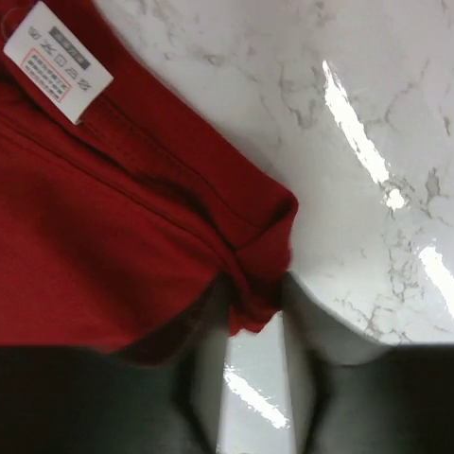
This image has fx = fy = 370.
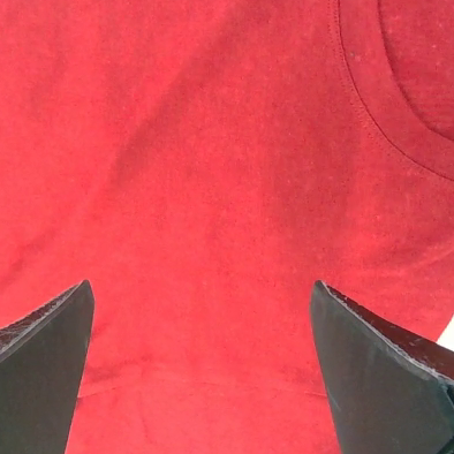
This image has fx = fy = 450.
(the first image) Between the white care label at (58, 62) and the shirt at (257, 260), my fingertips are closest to the shirt.
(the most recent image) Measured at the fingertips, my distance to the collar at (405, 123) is 16 centimeters.
